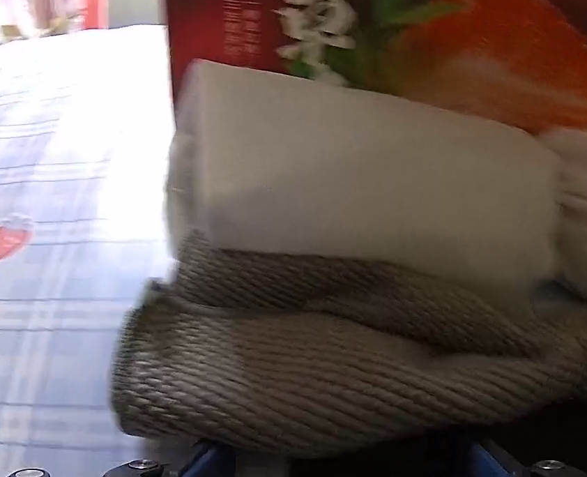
Looking at this photo, what's the depth of the spot at (35,312)? In centimetres, please. Just the number. 19.9
From the spot at (35,312), how far is the spot at (69,277)? In centimetres, please. Just the number. 2.2
Give the depth of the spot at (560,260) relative to the camera. In centimetres, please. Just the number. 20.3
How much is the distance from the spot at (560,260) to the spot at (9,441)? In centimetres, please. Just the number. 23.1
